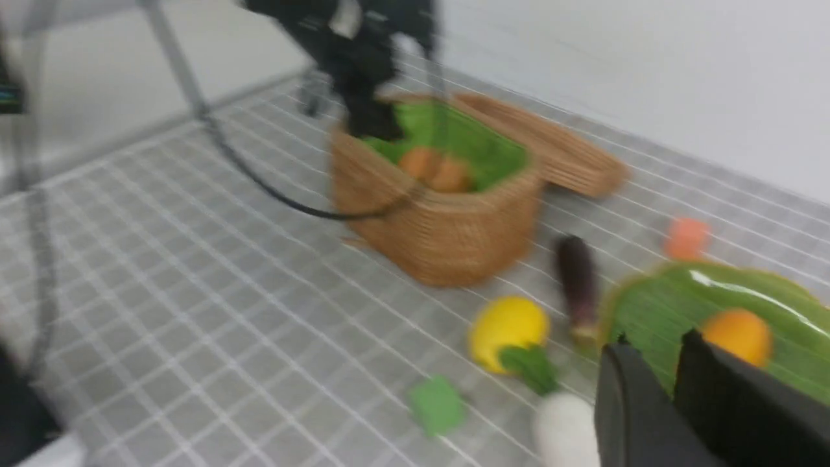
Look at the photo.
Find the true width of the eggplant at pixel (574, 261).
Around 0.036 m.

